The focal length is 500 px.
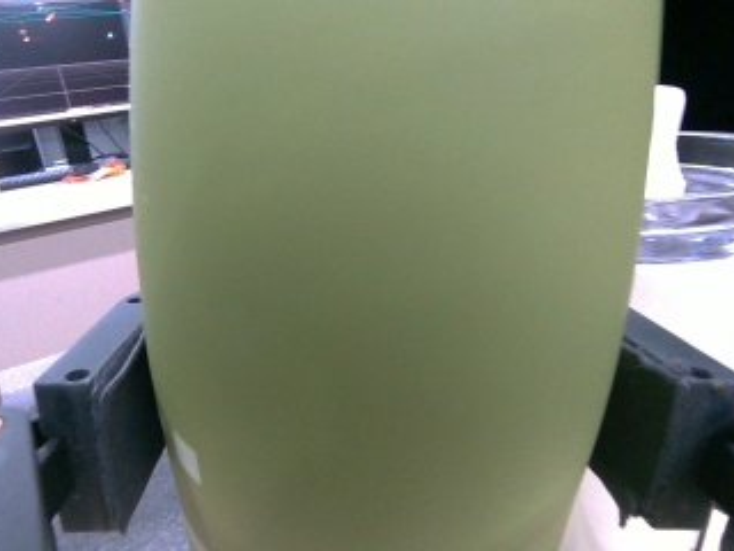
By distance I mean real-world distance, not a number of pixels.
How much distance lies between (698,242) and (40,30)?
1722 millimetres

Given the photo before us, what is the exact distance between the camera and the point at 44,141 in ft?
10.960

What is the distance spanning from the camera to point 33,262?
1.160 m

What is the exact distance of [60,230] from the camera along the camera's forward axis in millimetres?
1171

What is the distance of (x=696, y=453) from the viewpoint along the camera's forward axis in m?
0.073

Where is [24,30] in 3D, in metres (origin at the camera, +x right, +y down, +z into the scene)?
(-0.967, -0.691, 1.315)

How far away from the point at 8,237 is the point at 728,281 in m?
1.365

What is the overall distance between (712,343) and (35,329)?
145.1 centimetres

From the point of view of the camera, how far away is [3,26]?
1285mm

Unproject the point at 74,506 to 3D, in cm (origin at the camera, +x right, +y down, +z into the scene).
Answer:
(-4.2, 3.3, 6.8)

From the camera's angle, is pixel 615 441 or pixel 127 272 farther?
pixel 127 272

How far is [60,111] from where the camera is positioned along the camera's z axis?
56.01 inches

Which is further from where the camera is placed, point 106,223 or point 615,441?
point 106,223

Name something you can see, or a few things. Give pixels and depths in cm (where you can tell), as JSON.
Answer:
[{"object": "monitor", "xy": [33, 58], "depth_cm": 134.4}, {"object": "green bottle", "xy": [388, 276]}]

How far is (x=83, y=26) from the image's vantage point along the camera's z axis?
1.398 meters

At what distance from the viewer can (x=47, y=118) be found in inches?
55.42

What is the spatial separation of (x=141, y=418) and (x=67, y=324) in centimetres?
141.7
